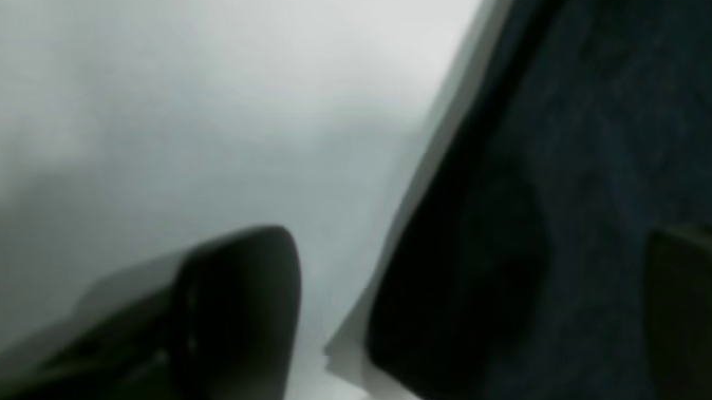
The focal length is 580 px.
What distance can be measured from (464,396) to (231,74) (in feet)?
0.282

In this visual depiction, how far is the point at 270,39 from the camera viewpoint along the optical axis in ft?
0.437

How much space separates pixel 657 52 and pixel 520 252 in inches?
3.03

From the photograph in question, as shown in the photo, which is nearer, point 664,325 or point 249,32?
point 664,325

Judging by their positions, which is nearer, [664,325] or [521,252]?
[664,325]

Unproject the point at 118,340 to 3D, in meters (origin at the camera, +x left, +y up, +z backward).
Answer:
(0.028, -0.017, -0.076)

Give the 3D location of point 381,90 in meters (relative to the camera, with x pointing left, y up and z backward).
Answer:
(-0.007, 0.025, -0.136)

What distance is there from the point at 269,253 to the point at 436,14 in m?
0.079

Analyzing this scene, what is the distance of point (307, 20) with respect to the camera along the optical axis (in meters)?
0.136

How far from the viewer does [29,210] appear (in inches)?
4.64

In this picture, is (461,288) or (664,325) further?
(461,288)

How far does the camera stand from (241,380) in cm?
8.7

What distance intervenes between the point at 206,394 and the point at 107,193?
2.18 inches

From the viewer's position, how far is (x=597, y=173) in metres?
0.146

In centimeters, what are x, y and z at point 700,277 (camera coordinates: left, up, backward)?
(-4.7, -1.0, -7.1)

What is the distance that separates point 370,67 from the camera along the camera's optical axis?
137 mm

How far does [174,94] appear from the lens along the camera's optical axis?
4.98 inches

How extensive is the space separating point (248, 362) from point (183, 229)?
0.041 m

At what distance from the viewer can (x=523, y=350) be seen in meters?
0.132

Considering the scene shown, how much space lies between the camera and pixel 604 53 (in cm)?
15.4

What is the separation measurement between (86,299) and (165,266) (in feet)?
0.047
